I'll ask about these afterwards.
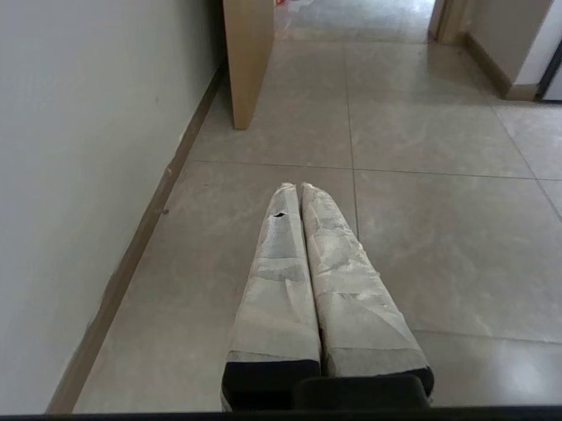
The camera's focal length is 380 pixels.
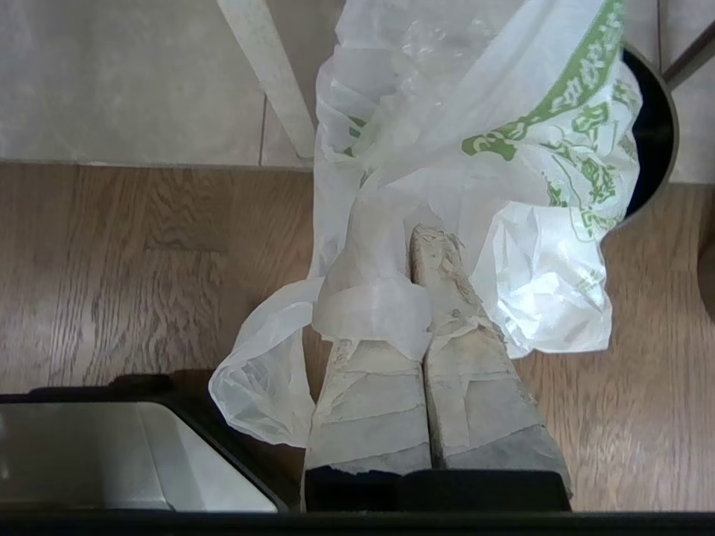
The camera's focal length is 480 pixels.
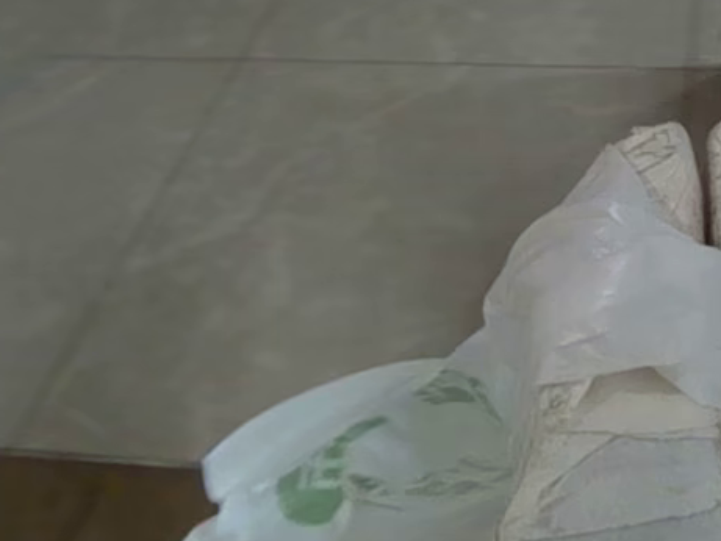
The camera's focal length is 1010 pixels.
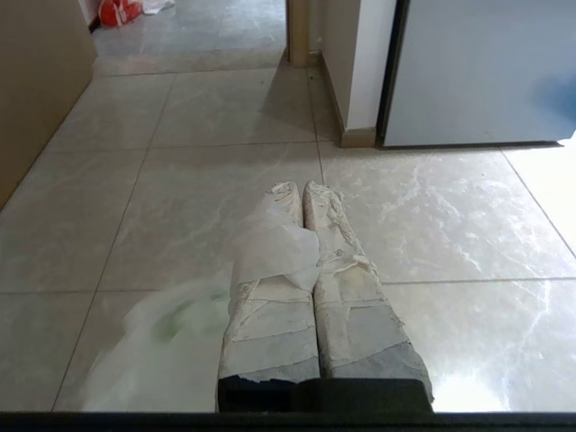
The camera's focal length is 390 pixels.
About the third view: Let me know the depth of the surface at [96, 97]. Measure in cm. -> about 144.4 centimeters
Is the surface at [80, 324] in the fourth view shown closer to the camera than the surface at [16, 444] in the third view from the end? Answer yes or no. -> no
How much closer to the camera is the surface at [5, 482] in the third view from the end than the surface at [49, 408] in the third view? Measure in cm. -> 63.3 centimeters
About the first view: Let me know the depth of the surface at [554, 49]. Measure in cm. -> about 156.3 centimeters
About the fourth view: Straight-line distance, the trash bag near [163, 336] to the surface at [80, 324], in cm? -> about 20.6 centimeters
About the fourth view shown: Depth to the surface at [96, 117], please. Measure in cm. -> about 152.8 centimeters
